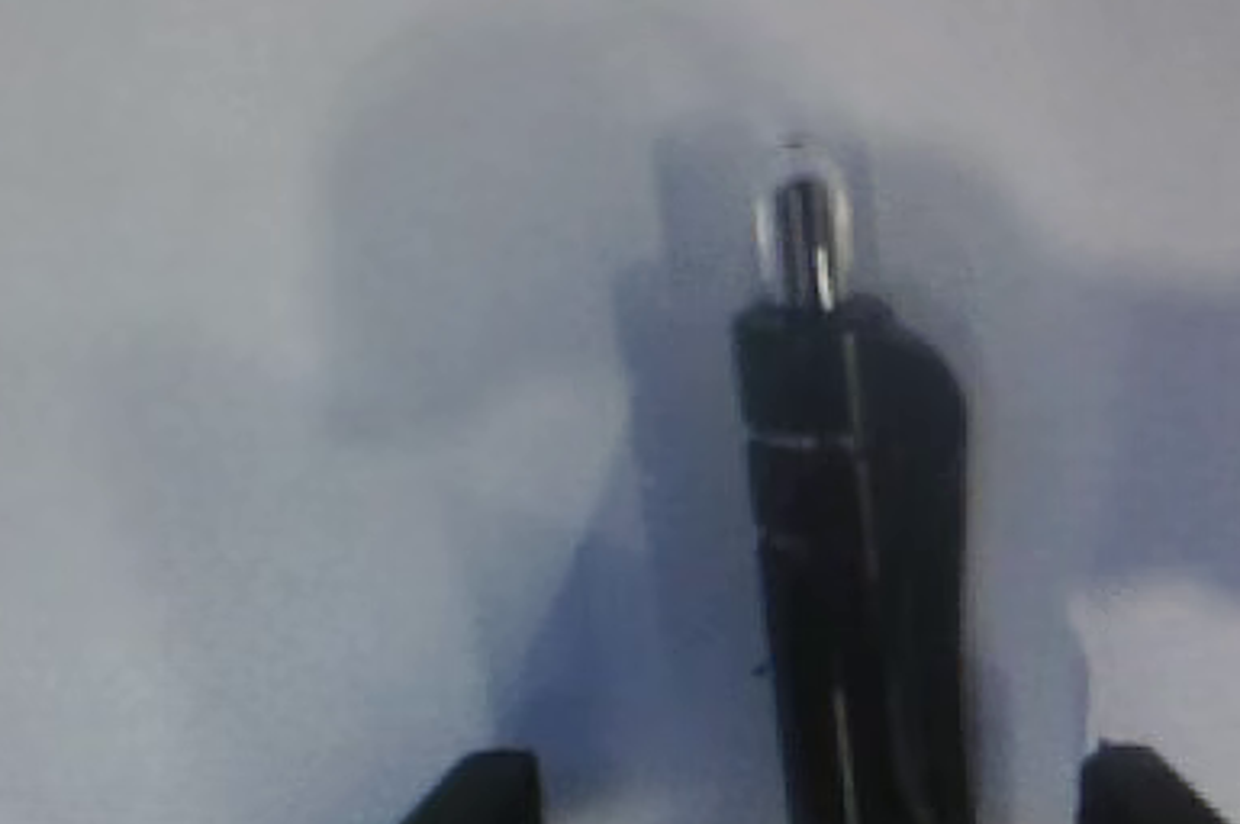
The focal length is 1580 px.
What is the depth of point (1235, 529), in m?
0.121
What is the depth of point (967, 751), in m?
0.120
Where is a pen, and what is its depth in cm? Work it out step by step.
Location: (851, 410)
Endpoints: (776, 716), (962, 698)
Apparent span = √((962 - 776)² + (716 - 698)²) = 187 px
Real span ≈ 1.4 cm
Distance from the camera = focal length · real span / apparent span = 1580 · 1.4 / 187 = 11.8 cm
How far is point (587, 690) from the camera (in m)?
0.123
